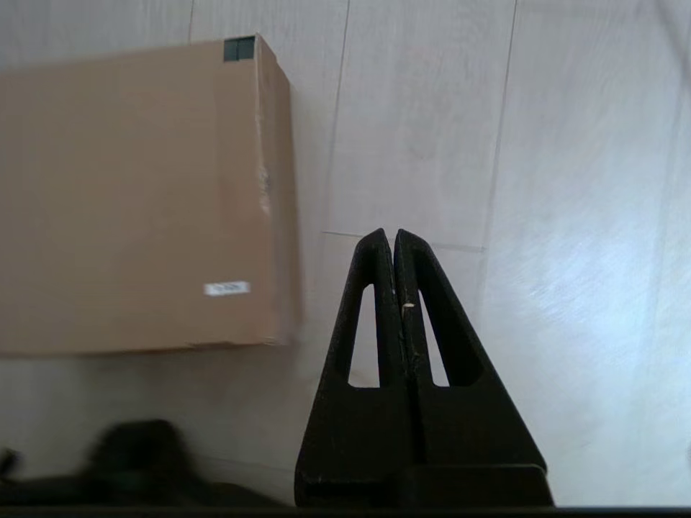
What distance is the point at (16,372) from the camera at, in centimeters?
It's 70.5cm away.
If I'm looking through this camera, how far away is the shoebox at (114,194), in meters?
Maybe 0.507m.
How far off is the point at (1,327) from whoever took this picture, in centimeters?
It's about 50.4cm away.
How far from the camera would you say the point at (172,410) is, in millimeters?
Its depth is about 674mm.
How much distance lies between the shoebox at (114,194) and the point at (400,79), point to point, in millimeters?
Somewhere around 391mm.
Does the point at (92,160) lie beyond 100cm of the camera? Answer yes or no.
No
